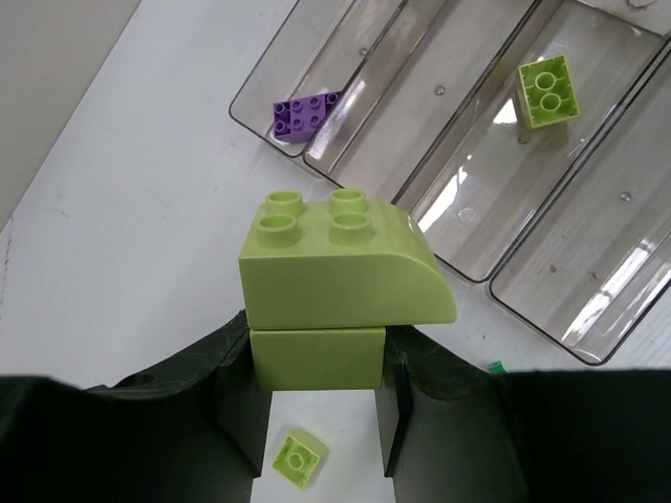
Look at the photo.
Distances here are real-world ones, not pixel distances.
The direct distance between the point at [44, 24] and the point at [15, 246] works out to 23.8 cm.
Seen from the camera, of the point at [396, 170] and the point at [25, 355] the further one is the point at [25, 355].
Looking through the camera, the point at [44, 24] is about 37.8 cm away.
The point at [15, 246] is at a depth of 45.7 cm.
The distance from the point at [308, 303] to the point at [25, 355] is 48.5 cm.
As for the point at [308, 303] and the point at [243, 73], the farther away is the point at [243, 73].
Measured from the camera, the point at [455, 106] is 32.9 cm away.
